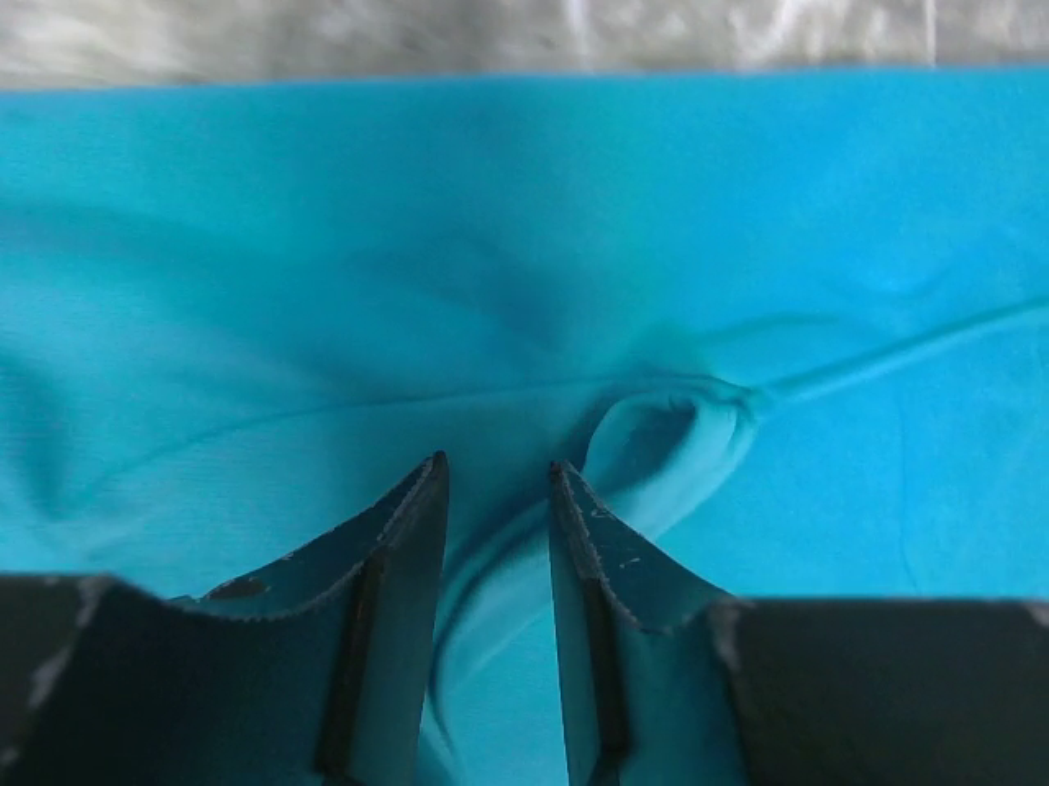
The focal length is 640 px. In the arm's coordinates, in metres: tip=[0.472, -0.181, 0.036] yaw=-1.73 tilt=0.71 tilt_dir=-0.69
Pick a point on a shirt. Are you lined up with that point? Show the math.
Shirt: at (492, 246)
Going straight down, the gripper lands at: (474, 449)
Error right in the image ≈ 0.005 m
Error up in the image ≈ 0.050 m
Image right, in the arm's axes = (cos(yaw), sin(yaw)) = (cos(-1.73), sin(-1.73)) = (-0.159, -0.987)
Image up, in the arm's axes = (-sin(yaw), cos(yaw)) = (0.987, -0.159)
Move = error right × image right + error up × image up = 0.005 × (-0.159, -0.987) + 0.050 × (0.987, -0.159) = (0.049, -0.013) m
New position = tip + move = (0.472, -0.181) + (0.049, -0.013) = (0.521, -0.194) m
Length of the move = √(0.049² + (-0.013)²) = 0.051 m
Lined up (within 0.02 m)? 0.051 ≥ 0.02, so no
